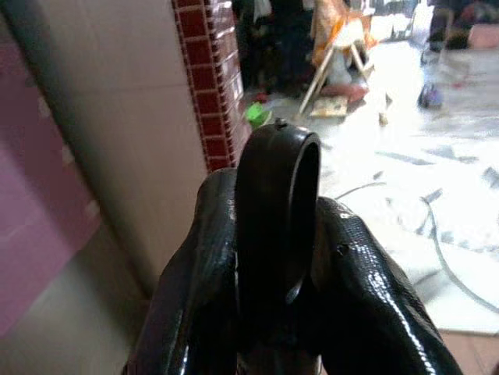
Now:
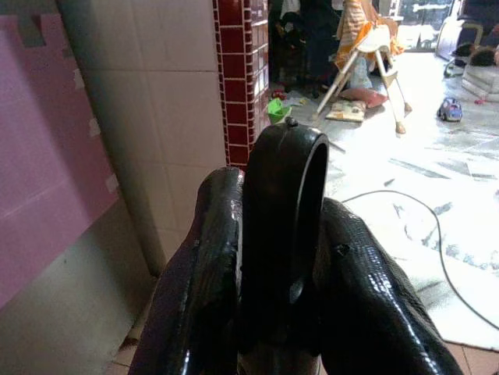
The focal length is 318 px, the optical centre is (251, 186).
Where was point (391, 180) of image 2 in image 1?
[379, 172]
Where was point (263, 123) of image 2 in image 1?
[244, 130]
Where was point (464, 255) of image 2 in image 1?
[459, 240]
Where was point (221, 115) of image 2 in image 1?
[197, 129]
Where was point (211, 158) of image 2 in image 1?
[193, 174]
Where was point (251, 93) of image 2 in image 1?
[224, 103]
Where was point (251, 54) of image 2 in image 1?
[220, 64]
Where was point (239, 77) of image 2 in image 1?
[211, 89]
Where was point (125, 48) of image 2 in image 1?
[91, 70]
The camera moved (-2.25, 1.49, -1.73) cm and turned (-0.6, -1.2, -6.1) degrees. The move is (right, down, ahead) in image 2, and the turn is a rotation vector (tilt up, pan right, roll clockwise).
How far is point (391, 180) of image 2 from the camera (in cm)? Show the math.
In image 1: (379, 172)
Lens distortion: small
With the camera's turn undone = (379, 172) rotated by (0.6, 1.2, 6.1) degrees = (388, 183)
Disparity in x = 388 - 391 = -3 px, too small to triangulate
Estimated depth ≈ 161.6 cm
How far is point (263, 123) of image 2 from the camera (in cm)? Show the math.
In image 1: (244, 130)
Lens distortion: small
With the camera's turn undone = (244, 130) rotated by (0.6, 1.2, 6.1) degrees = (257, 126)
Disparity in x = 257 - 263 = -6 px, too small to triangulate
Estimated depth ≈ 81.5 cm
